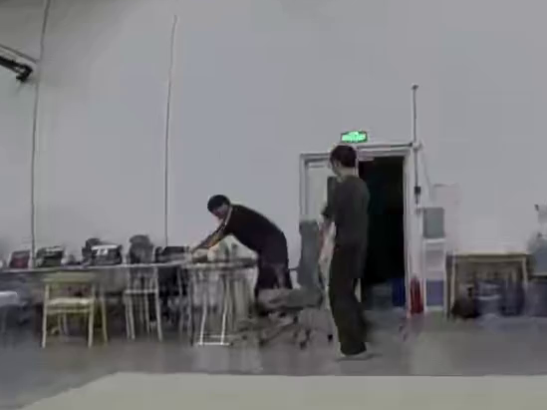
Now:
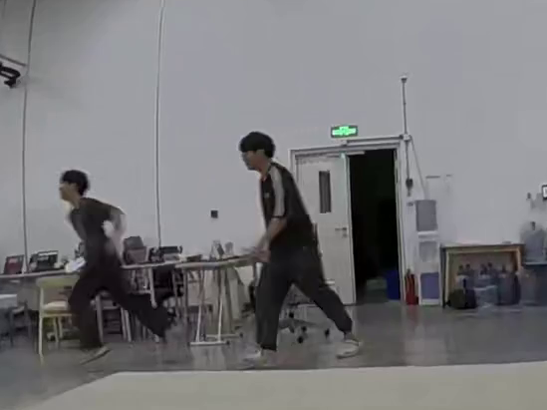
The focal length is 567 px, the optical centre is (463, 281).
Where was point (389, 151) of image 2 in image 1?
[397, 158]
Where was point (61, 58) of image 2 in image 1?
[73, 55]
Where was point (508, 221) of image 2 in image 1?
[515, 232]
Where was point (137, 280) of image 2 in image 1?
[143, 279]
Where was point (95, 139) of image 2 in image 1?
[104, 137]
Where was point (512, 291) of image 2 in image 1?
[517, 301]
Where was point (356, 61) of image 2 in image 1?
[367, 67]
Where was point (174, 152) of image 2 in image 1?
[184, 152]
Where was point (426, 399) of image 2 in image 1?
out of view
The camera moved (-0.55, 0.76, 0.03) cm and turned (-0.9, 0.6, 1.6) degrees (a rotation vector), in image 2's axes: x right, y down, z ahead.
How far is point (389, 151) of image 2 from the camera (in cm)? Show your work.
Same point in image 1: (397, 158)
Lens distortion: small
With the camera's turn undone = (397, 158) rotated by (0.9, -0.6, -1.6) degrees = (387, 150)
Shift in x = 387 − 389 = -2 px, too small to triangulate
Estimated depth ≈ 703.7 cm
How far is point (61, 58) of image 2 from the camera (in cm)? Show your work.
Same point in image 1: (73, 55)
Lens distortion: too large to triangulate
Estimated depth ≈ 668.0 cm
